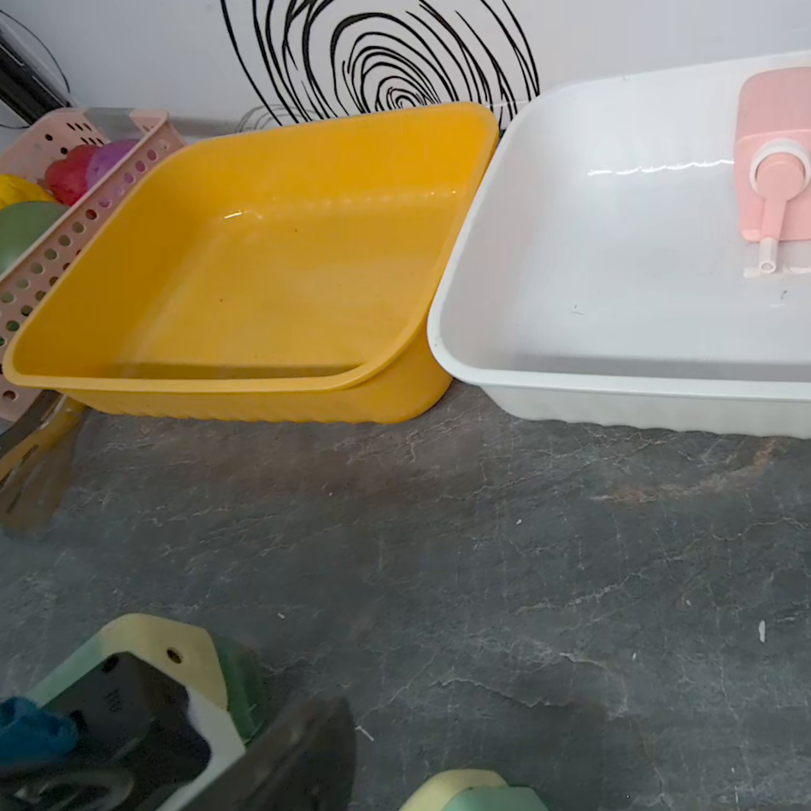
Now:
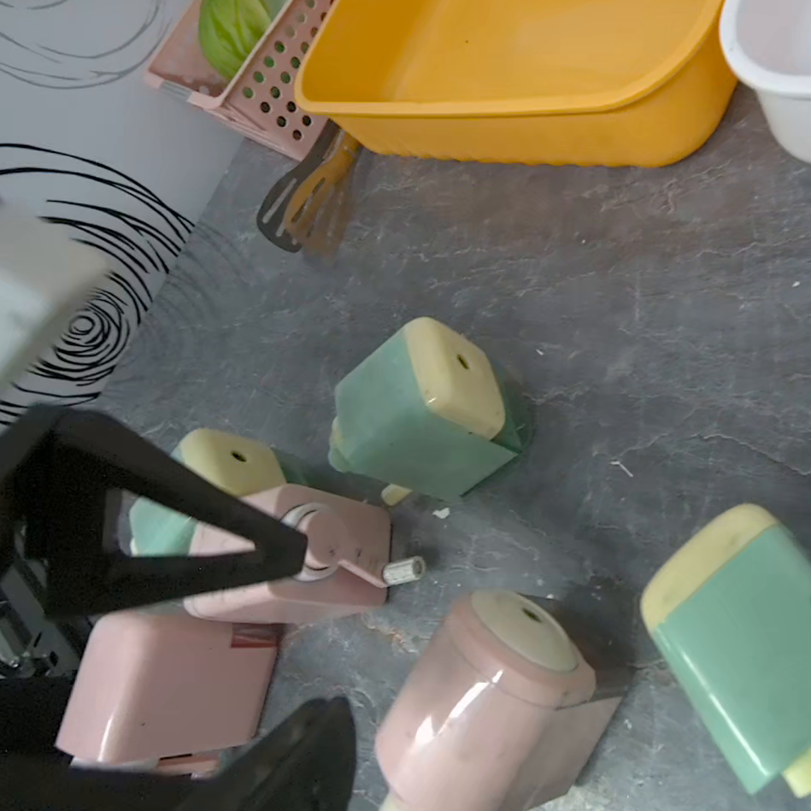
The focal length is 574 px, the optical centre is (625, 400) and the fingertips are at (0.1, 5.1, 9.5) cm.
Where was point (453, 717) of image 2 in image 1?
out of view
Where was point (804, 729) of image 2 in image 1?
out of view
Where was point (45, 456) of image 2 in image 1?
out of view
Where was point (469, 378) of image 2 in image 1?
[183, 670]
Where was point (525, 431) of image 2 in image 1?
[259, 710]
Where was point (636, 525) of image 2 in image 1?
[376, 795]
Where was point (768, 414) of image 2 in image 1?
[499, 650]
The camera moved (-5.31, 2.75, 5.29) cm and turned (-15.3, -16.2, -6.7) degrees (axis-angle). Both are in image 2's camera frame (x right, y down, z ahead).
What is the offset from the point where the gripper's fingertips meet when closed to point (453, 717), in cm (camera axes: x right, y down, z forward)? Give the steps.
Same point in image 1: out of view, so can't triangulate
Estimated depth ≈ 19.4 cm
Right of the camera ≈ -5.8 cm
Down from the camera ≈ 10.0 cm
From the fingertips = (right, down, depth) - fingertips = (-5.8, 10.0, 19.4) - (0.1, 5.1, 9.5) = (-5.9, 4.9, 9.9) cm
Is that point where the fingertips would close? no
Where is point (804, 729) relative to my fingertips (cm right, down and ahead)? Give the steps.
Same point in image 1: out of view, so can't triangulate
Estimated depth ≈ 15.6 cm
Right of the camera ≈ 4.9 cm
Down from the camera ≈ 8.4 cm
From the fingertips = (right, down, depth) - fingertips = (4.9, 8.4, 15.6) - (0.1, 5.1, 9.5) = (4.8, 3.3, 6.1) cm
Is that point where the fingertips would close? no
